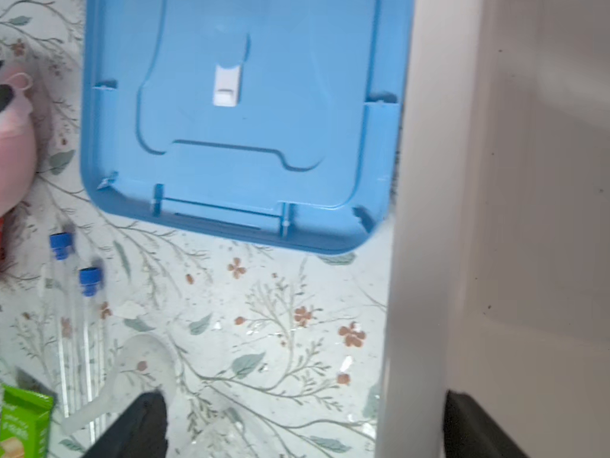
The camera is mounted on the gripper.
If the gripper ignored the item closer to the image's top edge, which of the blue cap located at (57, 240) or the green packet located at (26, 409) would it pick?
the green packet
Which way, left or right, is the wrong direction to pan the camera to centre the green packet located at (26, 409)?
right
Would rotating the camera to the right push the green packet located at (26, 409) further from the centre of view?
yes
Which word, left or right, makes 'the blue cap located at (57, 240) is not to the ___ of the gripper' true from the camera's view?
right
